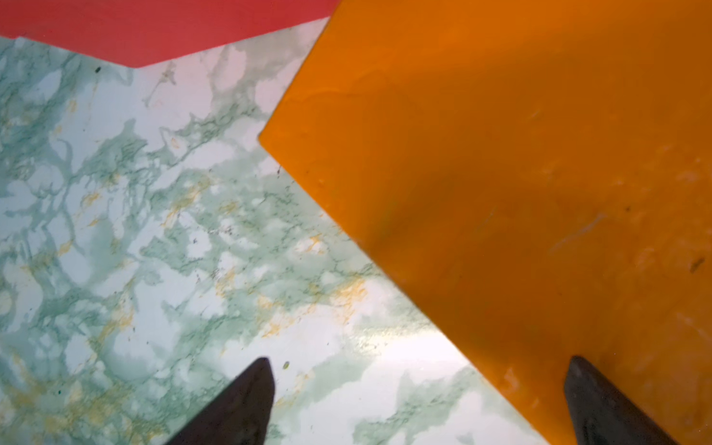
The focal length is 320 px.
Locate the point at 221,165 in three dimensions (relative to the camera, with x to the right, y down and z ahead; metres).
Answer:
(-0.112, -0.047, 0.298)

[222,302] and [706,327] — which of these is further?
[222,302]

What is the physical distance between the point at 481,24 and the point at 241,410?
0.414ft

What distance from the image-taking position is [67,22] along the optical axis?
24.9 cm

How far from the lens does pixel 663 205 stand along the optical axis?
0.08 meters

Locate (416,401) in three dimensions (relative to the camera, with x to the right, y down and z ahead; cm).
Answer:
(4.6, 12.1, 24.2)

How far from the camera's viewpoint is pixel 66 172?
383mm

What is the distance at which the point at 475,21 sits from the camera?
0.09m

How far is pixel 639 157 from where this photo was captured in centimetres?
7.8

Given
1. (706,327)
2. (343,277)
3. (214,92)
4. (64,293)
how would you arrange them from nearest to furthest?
(706,327)
(343,277)
(214,92)
(64,293)

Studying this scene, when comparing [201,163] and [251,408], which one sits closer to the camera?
[251,408]

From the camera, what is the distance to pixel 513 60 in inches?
3.55

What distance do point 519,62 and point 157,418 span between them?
416 millimetres

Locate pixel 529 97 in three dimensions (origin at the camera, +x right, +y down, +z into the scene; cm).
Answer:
(5.4, -3.6, 8.9)

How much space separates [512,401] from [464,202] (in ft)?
0.20

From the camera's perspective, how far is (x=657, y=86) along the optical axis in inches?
2.91

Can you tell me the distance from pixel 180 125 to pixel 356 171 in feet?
0.84

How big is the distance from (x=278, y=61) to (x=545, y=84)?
229mm

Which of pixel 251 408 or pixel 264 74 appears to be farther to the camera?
pixel 264 74

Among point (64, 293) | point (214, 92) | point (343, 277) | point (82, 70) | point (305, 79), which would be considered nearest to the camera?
point (305, 79)

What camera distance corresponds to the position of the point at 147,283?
348 millimetres

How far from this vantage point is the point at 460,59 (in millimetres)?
98

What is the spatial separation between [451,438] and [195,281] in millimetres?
246
